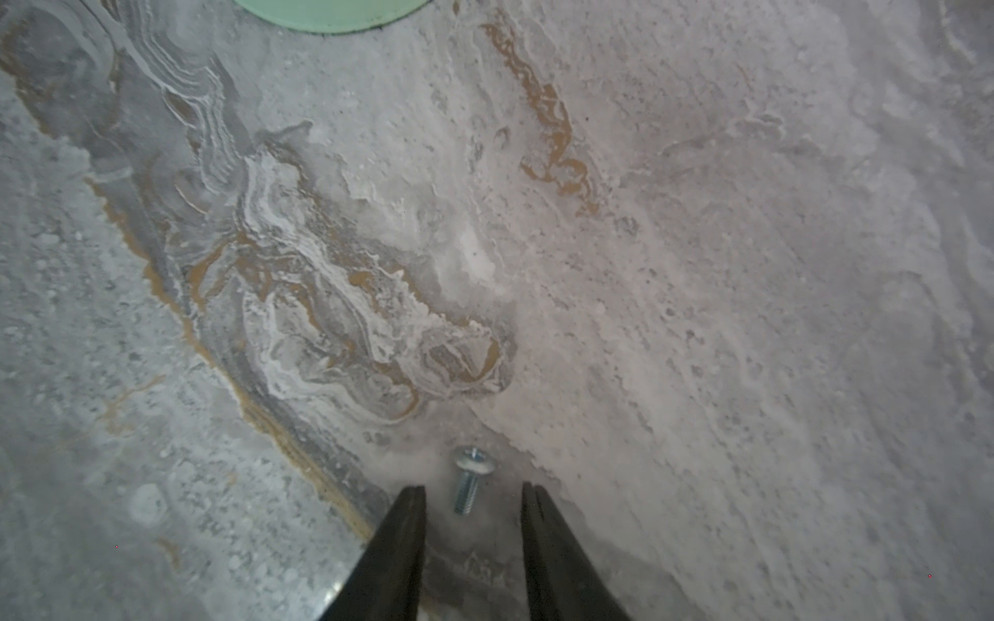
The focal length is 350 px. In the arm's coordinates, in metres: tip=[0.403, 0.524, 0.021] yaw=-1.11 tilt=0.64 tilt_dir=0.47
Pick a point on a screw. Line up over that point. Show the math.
Screw: at (474, 462)
Going straight down, the gripper lands at: (479, 499)
Offset right in the image ≈ -0.001 m
Offset up in the image ≈ 0.009 m
Image right, in the arm's axes = (cos(yaw), sin(yaw)) = (cos(-1.11), sin(-1.11)) = (0.445, -0.896)
Image up, in the arm's axes = (-sin(yaw), cos(yaw)) = (0.896, 0.445)
Move = offset right × image right + offset up × image up = -0.001 × (0.445, -0.896) + 0.009 × (0.896, 0.445) = (0.008, 0.005) m
New position = tip + move = (0.403, 0.524) + (0.008, 0.005) = (0.411, 0.529) m
Distance to move = √(0.008² + 0.005²) = 0.009 m
Already lined up (within 0.02 m)? 0.009 < 0.02, so yes
